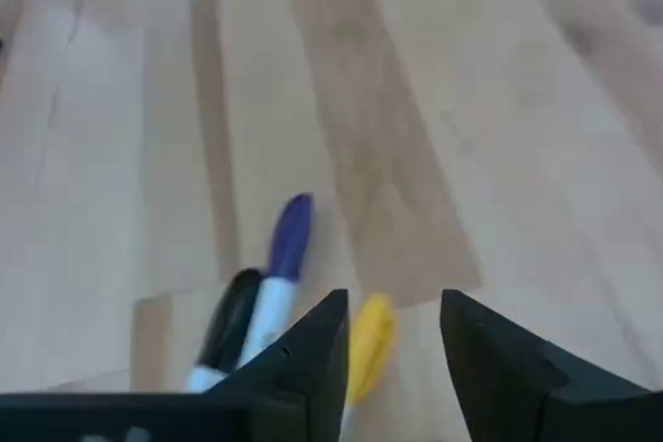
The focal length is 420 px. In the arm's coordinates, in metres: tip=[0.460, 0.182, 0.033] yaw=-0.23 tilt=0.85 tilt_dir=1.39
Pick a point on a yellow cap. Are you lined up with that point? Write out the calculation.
Yellow cap: at (369, 346)
Spot straight below the gripper: (393, 339)
Gap right in the image ≈ -0.007 m
Gap up in the image ≈ -0.004 m
Image right, in the arm's axes = (cos(yaw), sin(yaw)) = (cos(-0.23), sin(-0.23)) = (0.974, -0.228)
Image up, in the arm's axes = (-sin(yaw), cos(yaw)) = (0.228, 0.974)
Move = gap right × image right + gap up × image up = -0.007 × (0.974, -0.228) + (-0.004) × (0.228, 0.974) = (-0.008, -0.002) m
New position = tip + move = (0.460, 0.182) + (-0.008, -0.002) = (0.452, 0.180) m
Length of the move = √((-0.008)² + (-0.002)²) = 0.008 m
Lined up (within 0.02 m)? 0.008 < 0.02, so yes
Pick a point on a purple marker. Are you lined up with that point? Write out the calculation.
Purple marker: at (290, 242)
Spot straight below the gripper: (393, 339)
Gap right in the image ≈ -0.037 m
Gap up in the image ≈ 0.036 m
Image right, in the arm's axes = (cos(yaw), sin(yaw)) = (cos(-0.23), sin(-0.23)) = (0.974, -0.228)
Image up, in the arm's axes = (-sin(yaw), cos(yaw)) = (0.228, 0.974)
Move = gap right × image right + gap up × image up = -0.037 × (0.974, -0.228) + 0.036 × (0.228, 0.974) = (-0.028, 0.043) m
New position = tip + move = (0.460, 0.182) + (-0.028, 0.043) = (0.432, 0.225) m
Length of the move = √((-0.028)² + 0.043²) = 0.051 m
Lined up (within 0.02 m)? 0.051 ≥ 0.02, so no
